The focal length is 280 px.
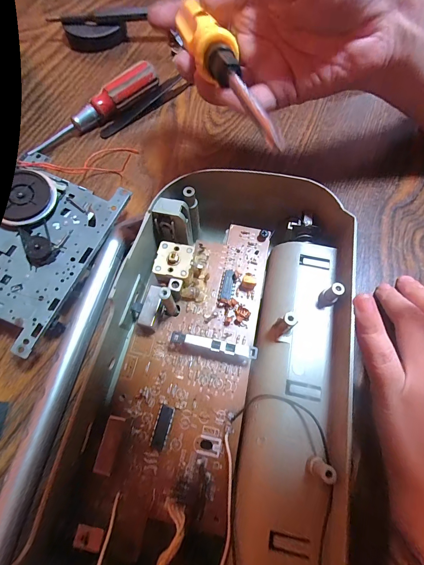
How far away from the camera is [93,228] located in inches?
7.52

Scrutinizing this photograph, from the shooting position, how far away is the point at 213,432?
14.3 centimetres

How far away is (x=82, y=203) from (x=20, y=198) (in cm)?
3.6

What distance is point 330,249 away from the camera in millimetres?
166

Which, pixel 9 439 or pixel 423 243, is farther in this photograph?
pixel 423 243

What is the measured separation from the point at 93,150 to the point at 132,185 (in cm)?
4.9

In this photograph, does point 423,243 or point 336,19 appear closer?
point 336,19

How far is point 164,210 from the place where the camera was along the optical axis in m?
0.158

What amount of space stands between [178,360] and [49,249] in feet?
0.356

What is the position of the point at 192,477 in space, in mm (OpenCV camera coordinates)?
(-9, 92, 135)

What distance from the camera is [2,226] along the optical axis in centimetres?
18.2

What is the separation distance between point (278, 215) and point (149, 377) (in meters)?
0.127

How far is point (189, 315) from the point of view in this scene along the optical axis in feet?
0.546

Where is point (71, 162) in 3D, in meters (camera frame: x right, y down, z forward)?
(-0.115, -0.098, 0.233)

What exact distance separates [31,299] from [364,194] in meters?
0.252

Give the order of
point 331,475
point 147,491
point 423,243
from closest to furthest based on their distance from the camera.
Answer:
point 331,475
point 147,491
point 423,243

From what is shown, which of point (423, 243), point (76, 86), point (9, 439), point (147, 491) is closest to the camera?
point (147, 491)

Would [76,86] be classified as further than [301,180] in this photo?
Yes

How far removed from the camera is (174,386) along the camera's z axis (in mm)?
151

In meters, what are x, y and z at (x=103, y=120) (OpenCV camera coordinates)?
(-0.094, -0.139, 0.245)

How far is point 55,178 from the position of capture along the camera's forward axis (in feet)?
0.654

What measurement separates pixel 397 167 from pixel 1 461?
35.7cm

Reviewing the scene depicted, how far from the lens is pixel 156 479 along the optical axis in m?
0.135
